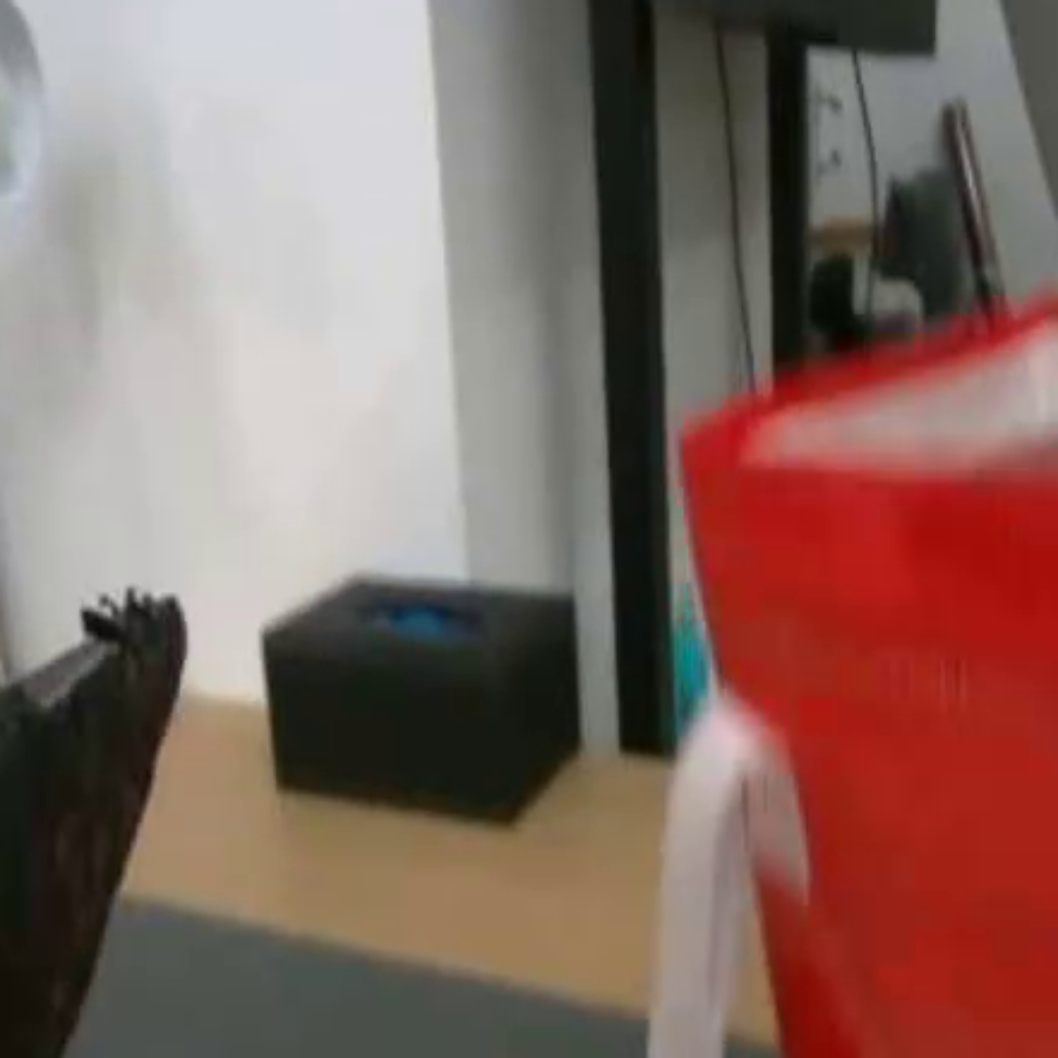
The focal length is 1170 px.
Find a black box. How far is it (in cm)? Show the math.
Pixel: (413, 692)
Edges: (267, 682), (577, 713)
Size in the image = √((577 - 267)² + (713 - 682)²) = 312 px
Actual size ≈ 22.6 cm
Distance from the camera = focal length · actual size / size in the image = 1170 · 22.6 / 312 = 84.8 cm
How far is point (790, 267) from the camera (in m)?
1.423
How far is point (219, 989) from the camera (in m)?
0.663
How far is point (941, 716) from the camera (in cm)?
16.6
